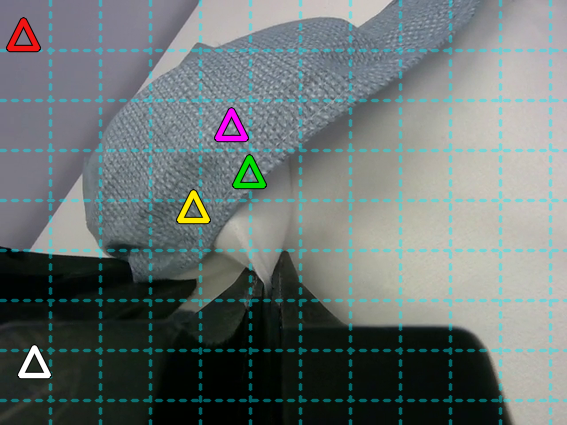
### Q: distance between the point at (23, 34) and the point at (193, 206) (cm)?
My estimate is 56.3 cm.

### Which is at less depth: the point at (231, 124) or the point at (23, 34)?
It's the point at (231, 124).

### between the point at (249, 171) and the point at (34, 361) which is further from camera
The point at (249, 171) is more distant.

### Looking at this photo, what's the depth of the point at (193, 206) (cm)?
14.7 cm or so.

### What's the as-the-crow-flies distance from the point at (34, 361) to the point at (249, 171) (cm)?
It's about 11.5 cm.

